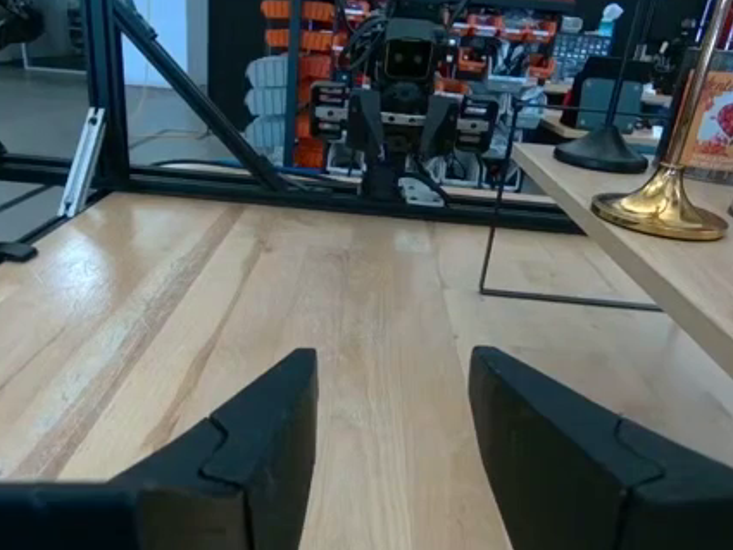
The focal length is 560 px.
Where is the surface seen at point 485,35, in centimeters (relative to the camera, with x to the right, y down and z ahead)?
(45.2, -91.7, 215.2)

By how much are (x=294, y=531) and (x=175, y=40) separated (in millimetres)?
4553

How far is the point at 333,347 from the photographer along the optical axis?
440 millimetres

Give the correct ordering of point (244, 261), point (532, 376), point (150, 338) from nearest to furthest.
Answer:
point (532, 376) < point (150, 338) < point (244, 261)

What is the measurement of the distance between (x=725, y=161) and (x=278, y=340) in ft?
1.161

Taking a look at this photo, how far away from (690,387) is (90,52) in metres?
0.722

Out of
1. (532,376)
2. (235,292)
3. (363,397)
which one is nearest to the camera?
(532,376)

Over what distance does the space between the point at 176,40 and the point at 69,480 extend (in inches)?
171.13

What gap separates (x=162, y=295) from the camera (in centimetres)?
48.9

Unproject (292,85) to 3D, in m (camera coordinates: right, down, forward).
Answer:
(-0.357, -0.902, 2.638)

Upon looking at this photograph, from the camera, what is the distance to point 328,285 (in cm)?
54.2

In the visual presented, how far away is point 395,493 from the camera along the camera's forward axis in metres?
0.307

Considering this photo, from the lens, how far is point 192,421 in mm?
342

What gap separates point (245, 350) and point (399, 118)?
0.282m

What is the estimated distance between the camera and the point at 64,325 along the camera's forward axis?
427 millimetres

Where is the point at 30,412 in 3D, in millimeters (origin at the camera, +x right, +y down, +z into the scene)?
(-208, 85, 332)

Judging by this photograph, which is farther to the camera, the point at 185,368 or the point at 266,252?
the point at 266,252

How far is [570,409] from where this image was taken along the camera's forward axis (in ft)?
0.258

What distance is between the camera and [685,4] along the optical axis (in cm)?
373.6

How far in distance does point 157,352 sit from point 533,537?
0.372 meters

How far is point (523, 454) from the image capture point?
83mm

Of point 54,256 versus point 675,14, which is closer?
point 54,256
